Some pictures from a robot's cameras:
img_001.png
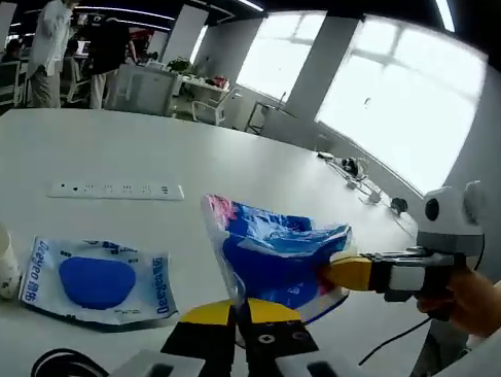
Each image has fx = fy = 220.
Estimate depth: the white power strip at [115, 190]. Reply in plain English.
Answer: I'd say 37.7 cm.
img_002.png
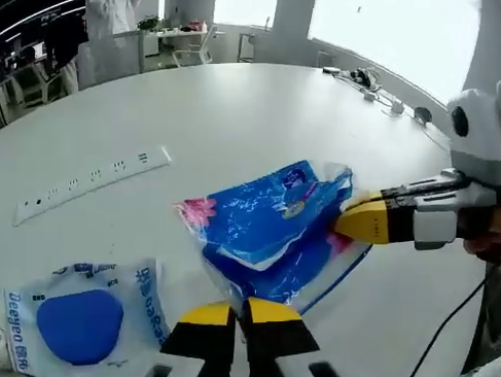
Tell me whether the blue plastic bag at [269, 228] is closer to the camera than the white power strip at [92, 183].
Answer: Yes.
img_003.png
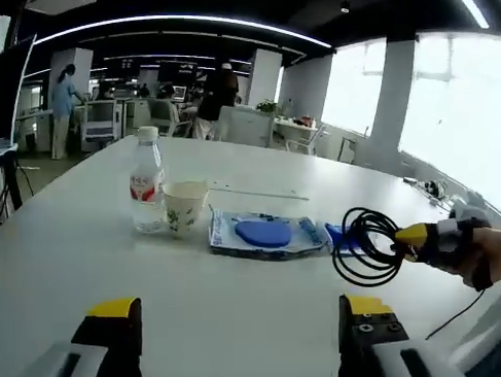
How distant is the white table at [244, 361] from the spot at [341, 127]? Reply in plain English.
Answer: About 411.3 cm.
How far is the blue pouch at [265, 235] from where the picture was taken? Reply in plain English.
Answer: The camera is 38.5 cm from the blue pouch at [265, 235].
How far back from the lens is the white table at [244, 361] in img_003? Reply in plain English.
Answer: The depth is 17.4 cm.
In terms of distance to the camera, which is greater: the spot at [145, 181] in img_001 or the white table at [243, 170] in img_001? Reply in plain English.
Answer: My answer is the white table at [243, 170] in img_001.
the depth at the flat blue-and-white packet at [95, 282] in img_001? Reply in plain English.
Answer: Estimated at 20.2 cm.
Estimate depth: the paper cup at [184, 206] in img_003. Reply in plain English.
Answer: Approximately 31.9 cm.
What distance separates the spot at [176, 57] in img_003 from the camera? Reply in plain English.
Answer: I'd say 494.9 cm.
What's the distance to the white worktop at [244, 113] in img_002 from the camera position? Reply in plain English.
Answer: That's 47.4 cm.
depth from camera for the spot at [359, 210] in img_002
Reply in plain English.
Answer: Roughly 14.0 cm.
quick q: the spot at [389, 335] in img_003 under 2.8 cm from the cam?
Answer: No.
